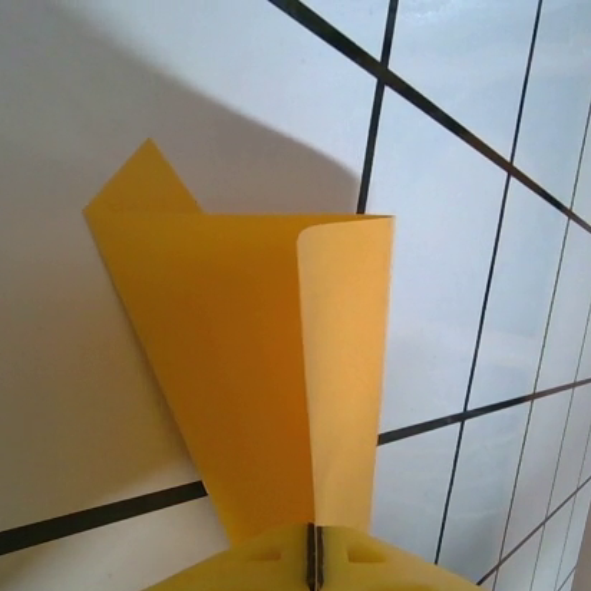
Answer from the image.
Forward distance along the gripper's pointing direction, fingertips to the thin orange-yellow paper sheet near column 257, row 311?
That'd be 1.4 cm.
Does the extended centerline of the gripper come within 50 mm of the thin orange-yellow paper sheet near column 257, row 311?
yes
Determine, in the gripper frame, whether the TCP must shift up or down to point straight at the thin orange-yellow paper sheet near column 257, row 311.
Shift up.
